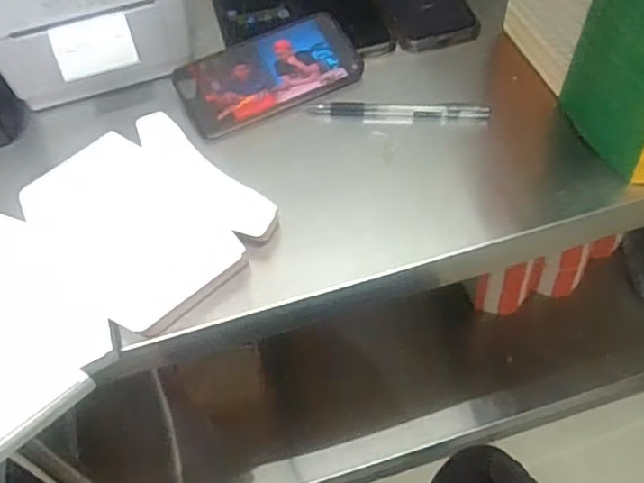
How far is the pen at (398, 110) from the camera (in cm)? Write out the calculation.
Edges: (306, 110), (490, 113)
True span across the line of sight ≈ 15.9 cm
Apparent span = √((490 - 306)² + (113 - 110)²) = 184 px
Focal length ≈ 640 px
Distance = focal length × true span / apparent span = 640 × 15.9 / 184 = 55.3 cm
